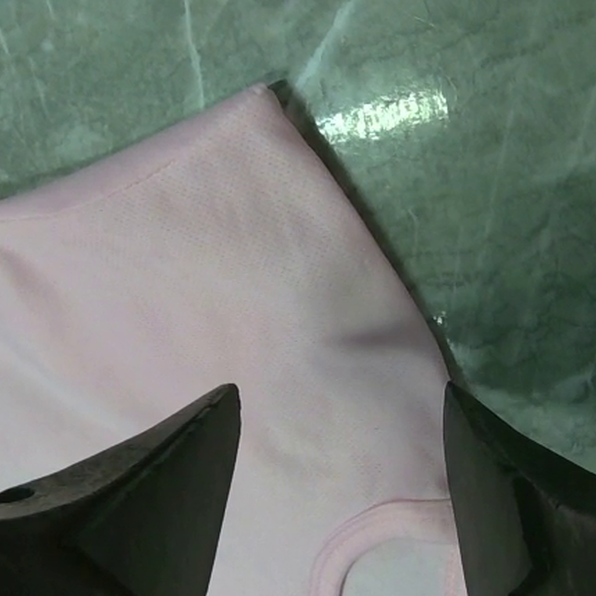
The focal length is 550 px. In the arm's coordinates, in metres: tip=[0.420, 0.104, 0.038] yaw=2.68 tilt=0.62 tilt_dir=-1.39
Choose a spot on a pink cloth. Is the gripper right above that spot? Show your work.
Pink cloth: at (203, 260)
Going straight down, the gripper lands at: (371, 363)
Offset right in the picture ≈ -0.058 m
Offset up in the picture ≈ 0.028 m
Picture right, in the arm's axes = (cos(yaw), sin(yaw)) = (cos(2.68), sin(2.68)) = (-0.895, 0.445)
Picture up, in the arm's axes = (-sin(yaw), cos(yaw)) = (-0.445, -0.895)
Move = offset right × picture right + offset up × picture up = -0.058 × (-0.895, 0.445) + 0.028 × (-0.445, -0.895) = (0.039, -0.051) m
Goal = tip + move = (0.420, 0.104) + (0.039, -0.051) = (0.459, 0.053) m
Distance to move = √(0.039² + (-0.051)²) = 0.064 m
Lined up (within 0.02 m)? 0.064 ≥ 0.02, so no
